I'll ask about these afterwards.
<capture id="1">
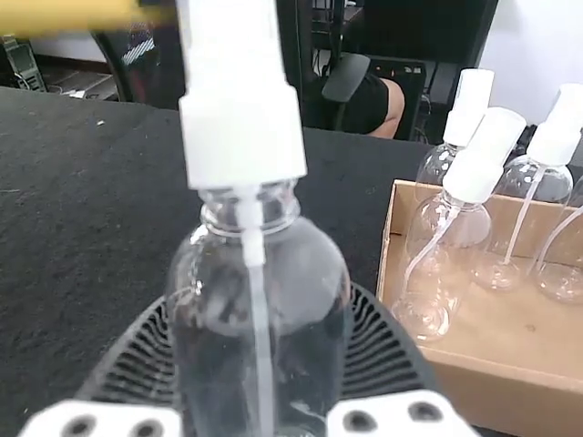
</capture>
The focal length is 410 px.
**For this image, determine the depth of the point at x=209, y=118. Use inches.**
3.1

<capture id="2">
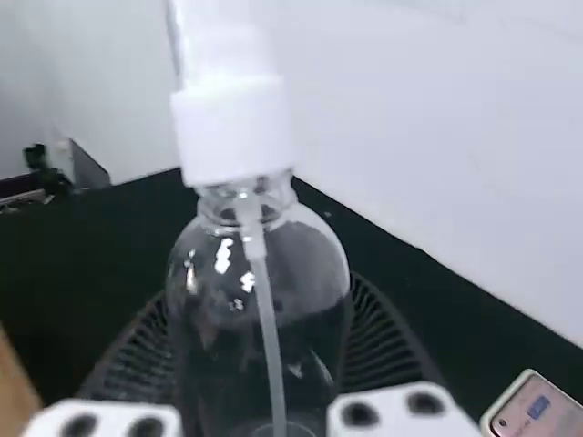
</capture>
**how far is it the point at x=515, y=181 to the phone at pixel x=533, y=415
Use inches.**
7.6

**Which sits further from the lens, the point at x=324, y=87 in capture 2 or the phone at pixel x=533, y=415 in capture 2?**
point at x=324, y=87 in capture 2

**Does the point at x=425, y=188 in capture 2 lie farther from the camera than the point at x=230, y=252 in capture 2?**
yes

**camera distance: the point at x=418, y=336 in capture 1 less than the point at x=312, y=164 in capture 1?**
yes

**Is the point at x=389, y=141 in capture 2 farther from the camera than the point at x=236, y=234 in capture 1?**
yes

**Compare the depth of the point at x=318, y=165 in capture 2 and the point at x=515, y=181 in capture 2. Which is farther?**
point at x=318, y=165 in capture 2

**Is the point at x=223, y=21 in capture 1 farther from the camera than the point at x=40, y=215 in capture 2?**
no

